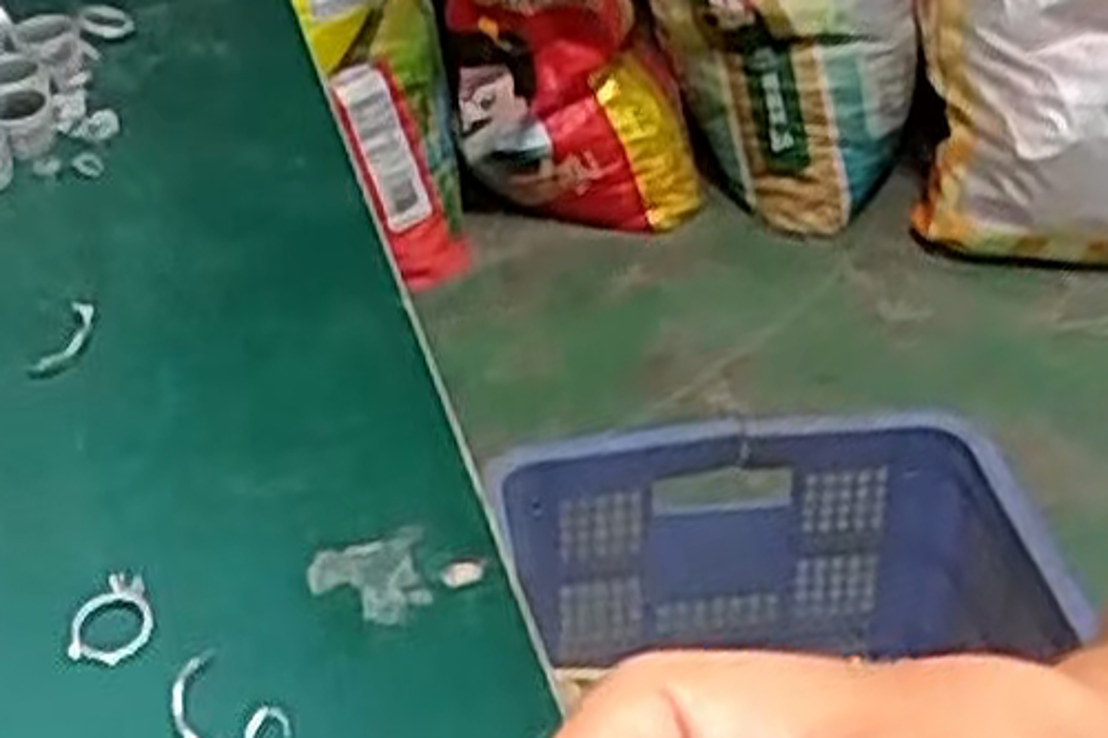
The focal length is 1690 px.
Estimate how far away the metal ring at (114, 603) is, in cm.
44.7
